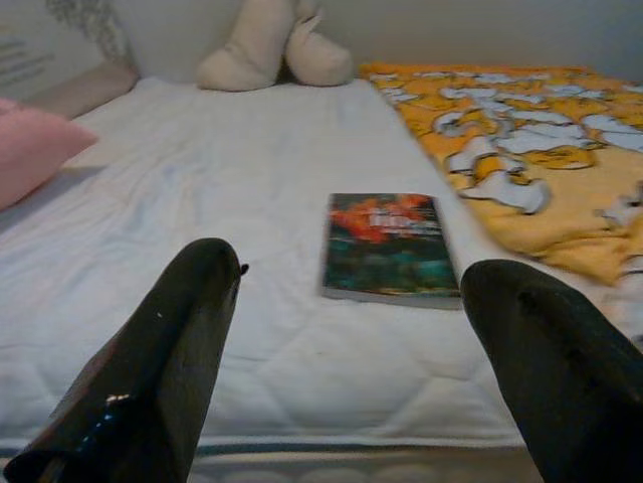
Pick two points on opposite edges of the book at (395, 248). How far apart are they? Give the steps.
Actual size ≈ 13.4 cm
Endpoints: (326, 244), (449, 252)
Apparent size = sqrt((449 - 326)^2 + (252 - 244)^2) = 123 px
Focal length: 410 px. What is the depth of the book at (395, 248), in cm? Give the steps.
Depth = focal length * actual size / apparent size = 410 * 13.4 / 123 = 44.7 cm
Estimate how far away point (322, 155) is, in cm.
72.1
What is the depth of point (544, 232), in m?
0.442
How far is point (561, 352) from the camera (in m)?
0.067
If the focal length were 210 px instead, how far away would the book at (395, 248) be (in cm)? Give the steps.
Depth = focal length * actual size / apparent size = 210 * 13.4 / 123 = 22.9 cm
